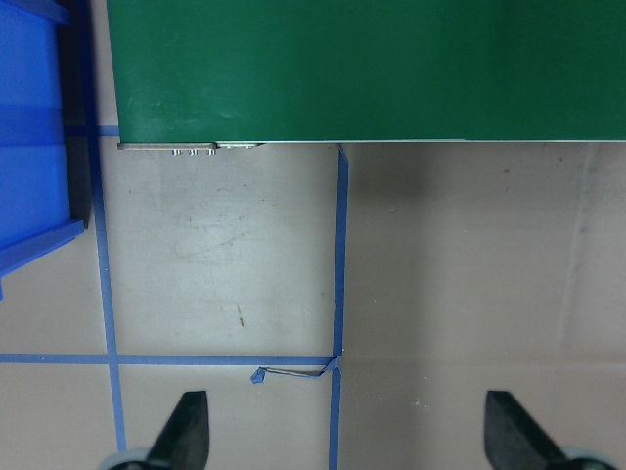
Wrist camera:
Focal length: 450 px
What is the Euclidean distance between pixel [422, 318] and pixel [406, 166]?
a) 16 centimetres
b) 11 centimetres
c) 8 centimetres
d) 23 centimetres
a
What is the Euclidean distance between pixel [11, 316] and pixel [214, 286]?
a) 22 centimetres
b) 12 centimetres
a
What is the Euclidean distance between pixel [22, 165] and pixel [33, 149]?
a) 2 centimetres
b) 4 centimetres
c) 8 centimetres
a
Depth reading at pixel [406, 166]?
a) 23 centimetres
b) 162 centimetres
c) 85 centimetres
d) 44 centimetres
d
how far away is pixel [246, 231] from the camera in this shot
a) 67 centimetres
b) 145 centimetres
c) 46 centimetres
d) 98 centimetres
c
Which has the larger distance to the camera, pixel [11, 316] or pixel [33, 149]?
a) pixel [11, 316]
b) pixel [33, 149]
a
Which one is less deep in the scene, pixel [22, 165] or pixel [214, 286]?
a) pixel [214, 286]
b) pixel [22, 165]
b
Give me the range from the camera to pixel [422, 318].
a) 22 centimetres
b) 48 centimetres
b
